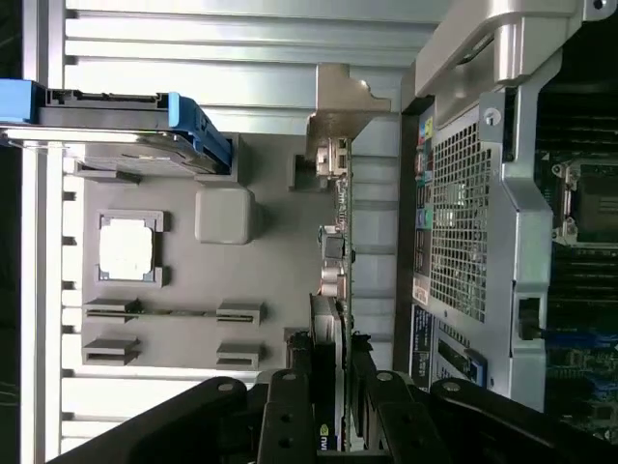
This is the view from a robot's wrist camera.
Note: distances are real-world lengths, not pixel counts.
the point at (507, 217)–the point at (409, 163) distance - 15 centimetres
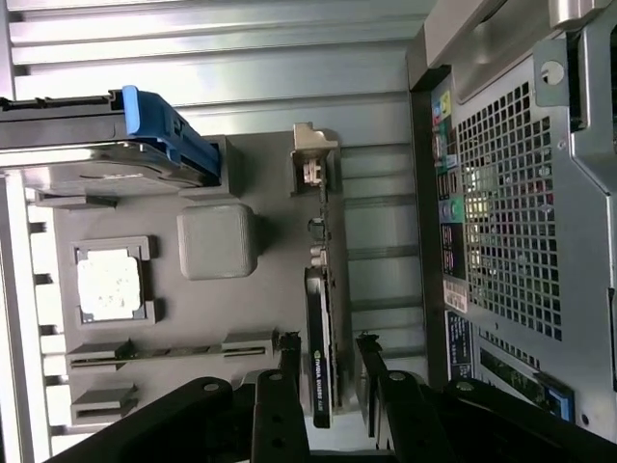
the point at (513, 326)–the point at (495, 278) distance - 3 centimetres
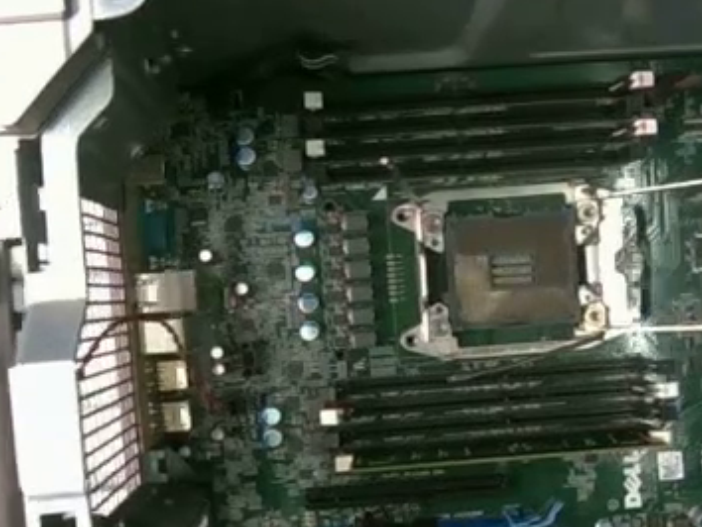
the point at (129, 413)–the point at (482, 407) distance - 15 centimetres
